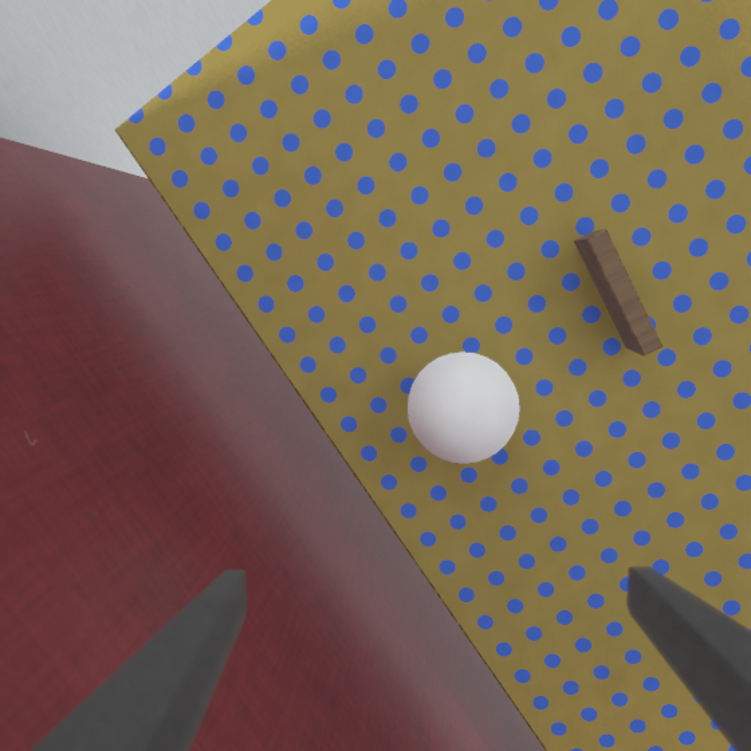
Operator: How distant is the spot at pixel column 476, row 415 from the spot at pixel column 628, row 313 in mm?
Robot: approximately 105 millimeters
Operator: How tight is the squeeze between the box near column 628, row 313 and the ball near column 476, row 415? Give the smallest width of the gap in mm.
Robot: approximately 72 millimeters
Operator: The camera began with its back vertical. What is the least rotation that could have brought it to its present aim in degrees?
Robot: approximately 78 deg
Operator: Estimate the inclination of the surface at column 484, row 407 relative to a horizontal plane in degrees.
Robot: approximately 24 deg
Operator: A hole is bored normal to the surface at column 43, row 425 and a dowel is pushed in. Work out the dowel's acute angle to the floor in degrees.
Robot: approximately 0 deg
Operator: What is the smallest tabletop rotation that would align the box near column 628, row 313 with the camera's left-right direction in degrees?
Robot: approximately 61 deg
